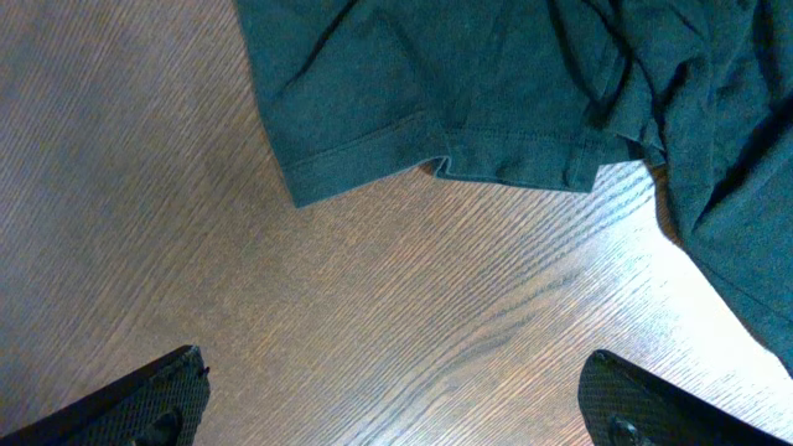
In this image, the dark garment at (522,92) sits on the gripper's right.
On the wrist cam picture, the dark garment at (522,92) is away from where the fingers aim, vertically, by 4.7 cm up.
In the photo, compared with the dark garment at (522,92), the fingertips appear lower.
